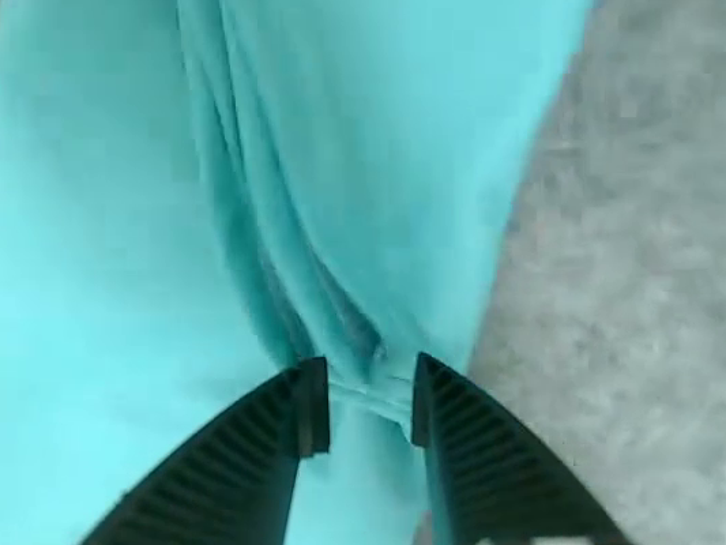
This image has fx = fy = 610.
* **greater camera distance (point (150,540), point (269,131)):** Point (269,131)
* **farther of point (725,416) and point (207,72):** Point (725,416)
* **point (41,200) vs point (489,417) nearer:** Point (489,417)
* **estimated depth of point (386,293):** 16 cm
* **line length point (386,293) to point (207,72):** 7 cm
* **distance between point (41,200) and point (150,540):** 11 cm
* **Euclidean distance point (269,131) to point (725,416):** 15 cm
